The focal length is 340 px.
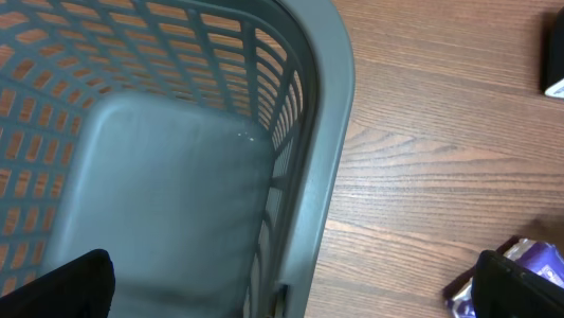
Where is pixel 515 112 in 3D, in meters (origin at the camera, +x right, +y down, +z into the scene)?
(0.305, -0.060, 0.437)

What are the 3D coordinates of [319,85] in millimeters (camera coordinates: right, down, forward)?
(16, -32, 150)

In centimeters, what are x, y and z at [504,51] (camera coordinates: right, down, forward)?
(29.7, -14.3, 44.5)

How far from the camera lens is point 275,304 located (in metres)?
0.144

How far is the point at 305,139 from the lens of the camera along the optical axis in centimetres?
15.3

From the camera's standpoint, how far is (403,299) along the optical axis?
0.418m

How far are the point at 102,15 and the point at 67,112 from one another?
0.644 feet

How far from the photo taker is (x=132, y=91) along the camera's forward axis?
1.357ft

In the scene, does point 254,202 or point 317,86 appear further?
point 254,202

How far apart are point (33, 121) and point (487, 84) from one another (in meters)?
0.528

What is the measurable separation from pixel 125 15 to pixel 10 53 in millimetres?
159

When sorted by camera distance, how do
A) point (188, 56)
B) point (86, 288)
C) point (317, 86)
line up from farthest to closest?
1. point (188, 56)
2. point (317, 86)
3. point (86, 288)

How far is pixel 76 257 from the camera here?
1.341 ft

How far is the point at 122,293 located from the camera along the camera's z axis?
40.4 centimetres

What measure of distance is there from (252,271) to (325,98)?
0.967ft

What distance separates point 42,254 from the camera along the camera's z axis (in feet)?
1.323

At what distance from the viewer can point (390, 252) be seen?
1.389 ft

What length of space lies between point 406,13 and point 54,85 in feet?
1.410

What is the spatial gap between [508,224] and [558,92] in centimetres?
17.8

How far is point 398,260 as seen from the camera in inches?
16.64

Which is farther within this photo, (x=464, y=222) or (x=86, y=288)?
(x=464, y=222)

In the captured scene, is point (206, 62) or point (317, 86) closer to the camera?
point (317, 86)

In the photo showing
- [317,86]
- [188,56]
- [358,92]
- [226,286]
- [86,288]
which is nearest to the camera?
[86,288]
